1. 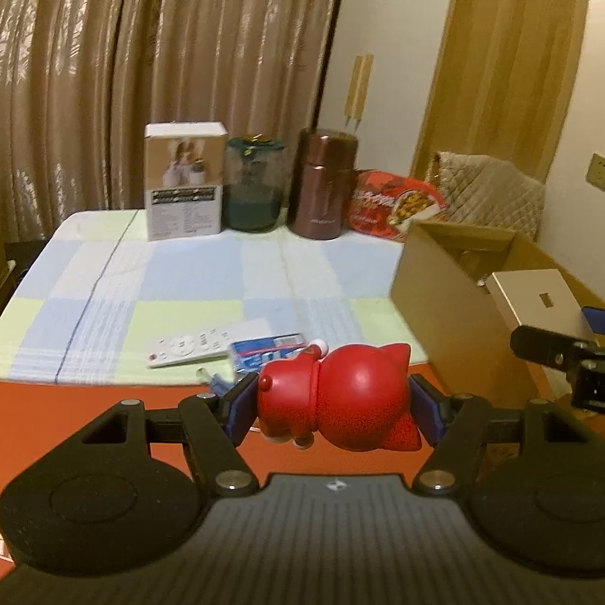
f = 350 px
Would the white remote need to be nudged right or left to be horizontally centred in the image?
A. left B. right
B
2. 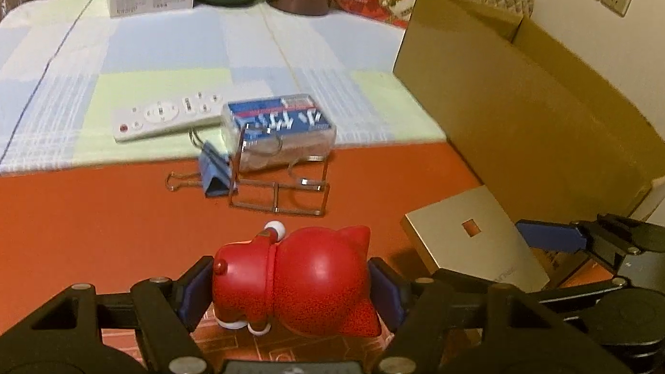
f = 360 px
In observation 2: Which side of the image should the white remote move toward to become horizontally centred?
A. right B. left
A
